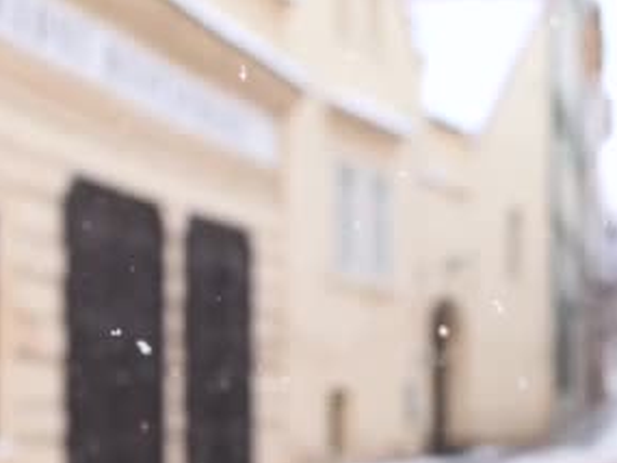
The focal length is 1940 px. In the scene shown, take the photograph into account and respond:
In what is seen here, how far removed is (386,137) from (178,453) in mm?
8650

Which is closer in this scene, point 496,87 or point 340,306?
point 340,306

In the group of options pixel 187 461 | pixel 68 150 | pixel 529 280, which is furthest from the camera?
pixel 529 280

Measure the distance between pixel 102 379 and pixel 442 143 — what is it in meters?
15.1

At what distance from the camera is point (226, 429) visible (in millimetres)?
18289

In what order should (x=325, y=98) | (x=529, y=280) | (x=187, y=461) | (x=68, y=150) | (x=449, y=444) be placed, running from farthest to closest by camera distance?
(x=529, y=280)
(x=449, y=444)
(x=325, y=98)
(x=187, y=461)
(x=68, y=150)

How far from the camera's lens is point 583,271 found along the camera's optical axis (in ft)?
157

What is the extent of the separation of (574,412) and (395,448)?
55.5ft

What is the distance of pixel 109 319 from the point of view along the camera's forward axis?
1528 centimetres

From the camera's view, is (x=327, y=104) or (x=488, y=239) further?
(x=488, y=239)

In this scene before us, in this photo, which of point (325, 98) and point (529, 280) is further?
point (529, 280)

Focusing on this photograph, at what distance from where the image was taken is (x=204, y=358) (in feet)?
58.3

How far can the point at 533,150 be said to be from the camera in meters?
35.9

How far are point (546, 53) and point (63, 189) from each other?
23.6m

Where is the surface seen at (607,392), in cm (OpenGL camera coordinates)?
(889, -481, -5756)

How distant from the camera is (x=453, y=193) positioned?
29689mm

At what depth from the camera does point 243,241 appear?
62.7 ft

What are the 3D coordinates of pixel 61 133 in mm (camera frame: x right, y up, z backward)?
(-1794, 717, -14262)

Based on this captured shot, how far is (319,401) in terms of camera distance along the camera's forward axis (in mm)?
21559

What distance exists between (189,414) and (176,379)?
0.47 metres

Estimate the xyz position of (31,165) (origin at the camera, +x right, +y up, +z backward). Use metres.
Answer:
(-1.93, 0.46, -13.67)

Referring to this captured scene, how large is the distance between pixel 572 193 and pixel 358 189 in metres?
20.8

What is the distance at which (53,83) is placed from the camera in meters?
14.1
